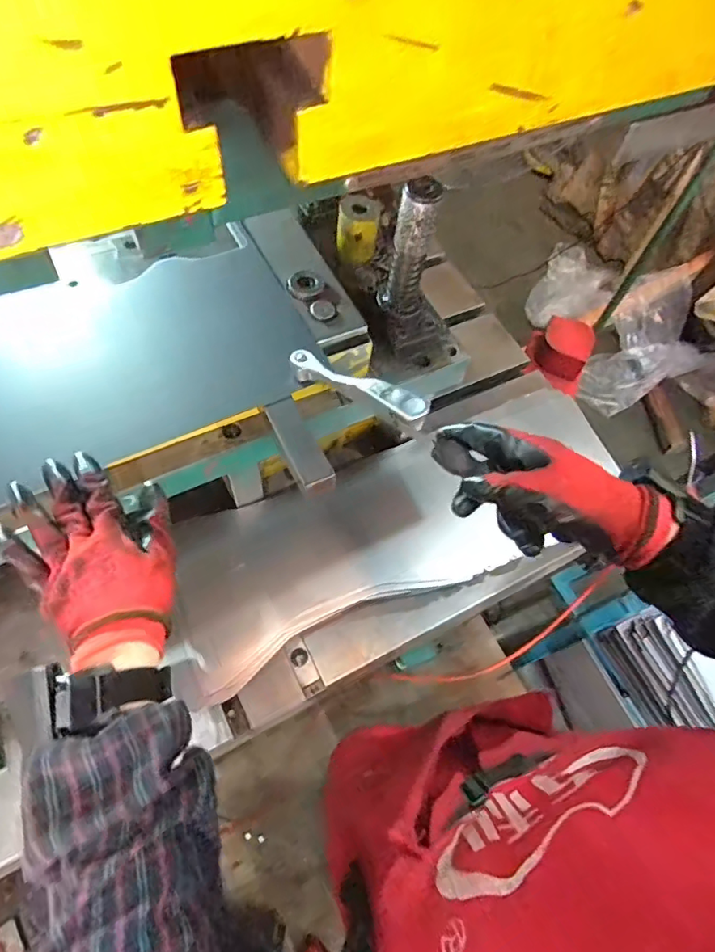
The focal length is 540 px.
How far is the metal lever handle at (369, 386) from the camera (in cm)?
46.3
